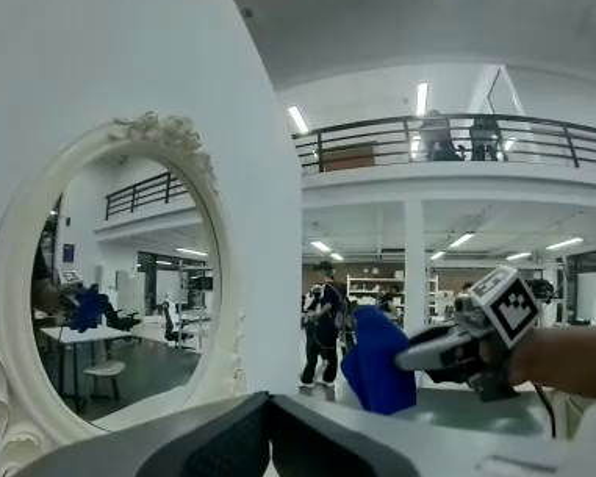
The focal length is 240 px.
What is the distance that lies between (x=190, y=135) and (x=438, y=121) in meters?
4.069

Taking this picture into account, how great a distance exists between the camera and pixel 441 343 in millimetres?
257

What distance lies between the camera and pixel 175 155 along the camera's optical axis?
0.463m

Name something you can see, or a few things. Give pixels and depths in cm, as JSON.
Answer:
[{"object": "cloth", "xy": [376, 369], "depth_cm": 27.7}]

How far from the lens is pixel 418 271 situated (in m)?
2.838

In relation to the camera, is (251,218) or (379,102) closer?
(251,218)

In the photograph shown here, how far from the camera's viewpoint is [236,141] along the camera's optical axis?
2.410ft

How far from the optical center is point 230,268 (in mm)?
625

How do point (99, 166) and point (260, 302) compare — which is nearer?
point (99, 166)

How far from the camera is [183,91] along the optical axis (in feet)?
1.635

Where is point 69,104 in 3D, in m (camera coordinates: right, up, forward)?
(-0.329, 0.224, 0.243)

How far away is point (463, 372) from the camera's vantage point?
245 mm

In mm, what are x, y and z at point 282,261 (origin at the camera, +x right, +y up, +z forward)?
(-69, -105, 1064)

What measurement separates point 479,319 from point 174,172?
617mm

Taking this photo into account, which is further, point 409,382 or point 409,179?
point 409,179

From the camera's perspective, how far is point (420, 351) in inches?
10.32

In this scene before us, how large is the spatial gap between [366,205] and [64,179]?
3.419m

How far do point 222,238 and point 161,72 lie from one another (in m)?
0.429
